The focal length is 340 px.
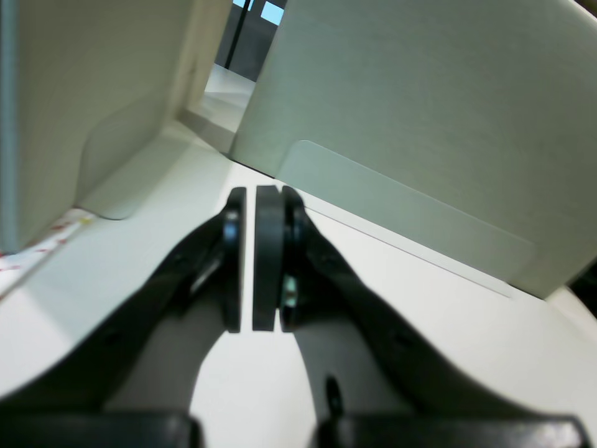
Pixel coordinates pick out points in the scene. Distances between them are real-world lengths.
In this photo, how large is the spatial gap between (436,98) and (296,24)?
247 mm

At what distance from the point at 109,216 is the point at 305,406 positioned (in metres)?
0.325

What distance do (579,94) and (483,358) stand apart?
428mm

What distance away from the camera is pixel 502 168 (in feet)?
2.029

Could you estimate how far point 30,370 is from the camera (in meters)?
0.242

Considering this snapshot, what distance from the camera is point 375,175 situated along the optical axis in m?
0.633

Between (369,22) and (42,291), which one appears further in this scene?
(369,22)

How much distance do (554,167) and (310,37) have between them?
464 mm

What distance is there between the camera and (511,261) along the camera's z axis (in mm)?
714

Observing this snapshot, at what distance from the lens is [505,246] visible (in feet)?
2.292

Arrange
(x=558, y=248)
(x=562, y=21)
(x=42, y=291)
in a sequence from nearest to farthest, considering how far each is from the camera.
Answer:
(x=42, y=291) → (x=562, y=21) → (x=558, y=248)

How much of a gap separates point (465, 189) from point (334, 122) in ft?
0.878

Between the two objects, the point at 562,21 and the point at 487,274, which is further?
the point at 487,274

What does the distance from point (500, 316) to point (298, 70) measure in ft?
1.881

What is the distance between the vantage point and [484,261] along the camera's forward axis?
717 mm

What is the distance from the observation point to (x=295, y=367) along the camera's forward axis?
36.1cm

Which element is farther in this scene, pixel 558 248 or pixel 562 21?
pixel 558 248

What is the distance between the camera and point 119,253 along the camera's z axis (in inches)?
14.93

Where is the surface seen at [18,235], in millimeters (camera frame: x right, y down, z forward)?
(-266, 11, 294)

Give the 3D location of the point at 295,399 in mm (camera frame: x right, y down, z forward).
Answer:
(-4, 172, 329)

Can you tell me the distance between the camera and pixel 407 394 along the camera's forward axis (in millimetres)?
53

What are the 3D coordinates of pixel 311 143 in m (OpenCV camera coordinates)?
(0.020, -0.143, 0.605)

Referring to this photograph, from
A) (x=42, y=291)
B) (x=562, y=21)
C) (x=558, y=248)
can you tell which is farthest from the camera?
(x=558, y=248)
